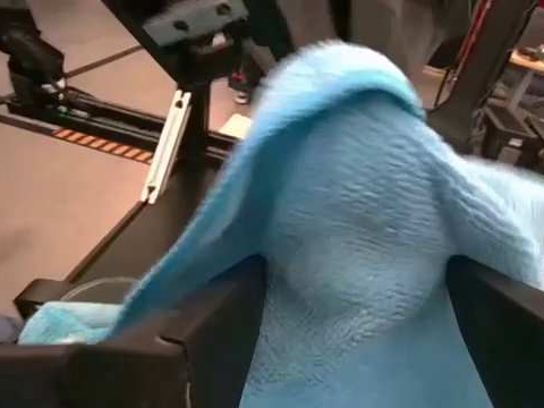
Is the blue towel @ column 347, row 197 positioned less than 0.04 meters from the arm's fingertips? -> Yes
